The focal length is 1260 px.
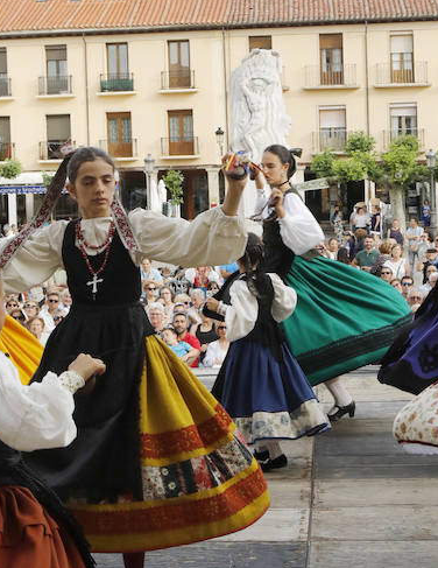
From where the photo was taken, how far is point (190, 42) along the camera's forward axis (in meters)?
37.7

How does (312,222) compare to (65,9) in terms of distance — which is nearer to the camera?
(312,222)

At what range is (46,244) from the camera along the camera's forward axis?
3.85 metres

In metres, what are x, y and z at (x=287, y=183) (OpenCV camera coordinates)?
(0.33, -0.48, 6.14)

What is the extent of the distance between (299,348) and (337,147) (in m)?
31.5

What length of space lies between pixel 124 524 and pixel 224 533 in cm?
28

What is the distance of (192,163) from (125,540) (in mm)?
34291

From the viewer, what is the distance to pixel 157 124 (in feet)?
124

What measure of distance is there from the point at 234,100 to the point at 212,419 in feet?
63.2

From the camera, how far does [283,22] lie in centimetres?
3719

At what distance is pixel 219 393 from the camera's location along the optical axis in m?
6.01

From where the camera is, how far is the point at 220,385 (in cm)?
603

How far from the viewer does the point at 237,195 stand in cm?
345

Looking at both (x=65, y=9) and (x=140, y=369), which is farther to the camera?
(x=65, y=9)

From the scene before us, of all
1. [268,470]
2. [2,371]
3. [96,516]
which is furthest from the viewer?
[268,470]

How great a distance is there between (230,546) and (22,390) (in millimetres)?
2080

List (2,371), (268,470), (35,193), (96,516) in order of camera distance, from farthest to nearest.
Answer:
1. (35,193)
2. (268,470)
3. (96,516)
4. (2,371)

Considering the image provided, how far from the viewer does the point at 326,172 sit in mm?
35338

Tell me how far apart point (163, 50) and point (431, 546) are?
112ft

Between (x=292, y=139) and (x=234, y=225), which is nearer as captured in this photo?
(x=234, y=225)

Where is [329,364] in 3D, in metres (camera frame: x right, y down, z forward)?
(0.56, 0.41, 6.46)

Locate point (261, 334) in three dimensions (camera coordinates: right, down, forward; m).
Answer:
(0.20, 0.24, 5.95)

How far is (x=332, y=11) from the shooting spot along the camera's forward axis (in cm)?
3776
